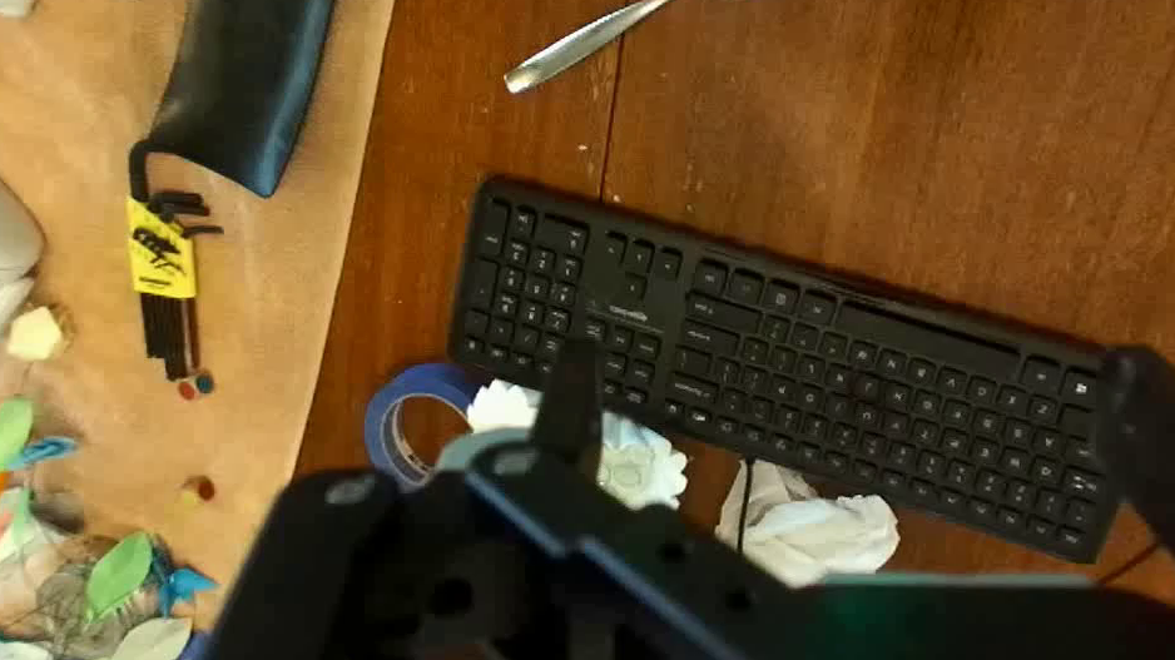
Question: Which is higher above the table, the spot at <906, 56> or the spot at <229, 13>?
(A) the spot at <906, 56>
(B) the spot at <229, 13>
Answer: (B) the spot at <229, 13>

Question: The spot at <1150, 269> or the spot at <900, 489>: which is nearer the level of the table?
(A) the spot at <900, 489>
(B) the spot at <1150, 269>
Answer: (B) the spot at <1150, 269>

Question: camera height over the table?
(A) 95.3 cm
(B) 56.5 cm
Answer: (B) 56.5 cm

